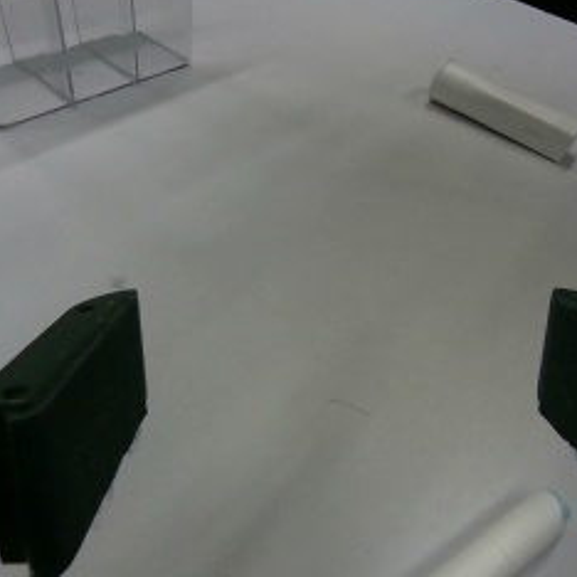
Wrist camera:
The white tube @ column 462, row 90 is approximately 0.02 m in width.
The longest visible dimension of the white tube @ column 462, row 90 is 0.09 m.
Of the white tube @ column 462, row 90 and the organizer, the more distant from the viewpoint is the white tube.
